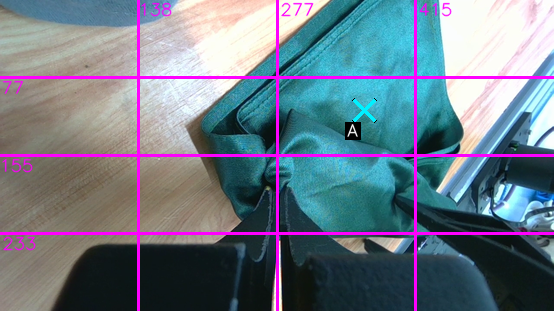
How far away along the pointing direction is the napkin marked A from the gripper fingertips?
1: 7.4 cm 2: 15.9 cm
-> 1
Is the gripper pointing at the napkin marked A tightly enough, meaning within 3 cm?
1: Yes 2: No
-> 2
